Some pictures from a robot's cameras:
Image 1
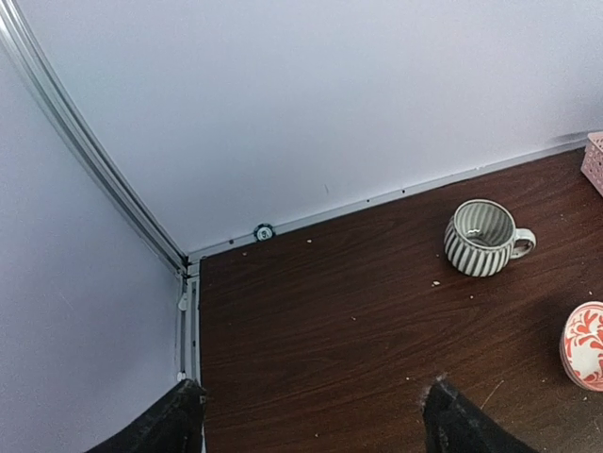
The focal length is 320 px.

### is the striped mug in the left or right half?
right

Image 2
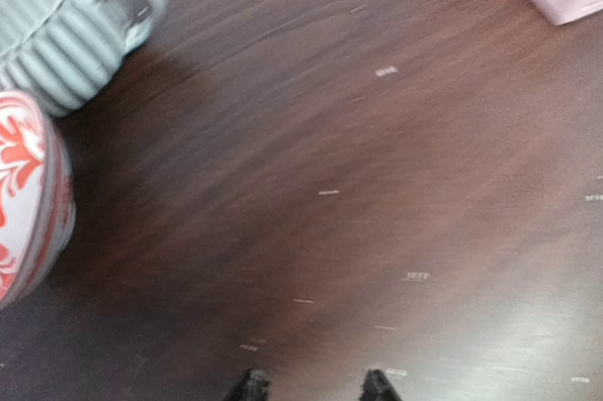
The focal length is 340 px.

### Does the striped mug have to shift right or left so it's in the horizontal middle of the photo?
right

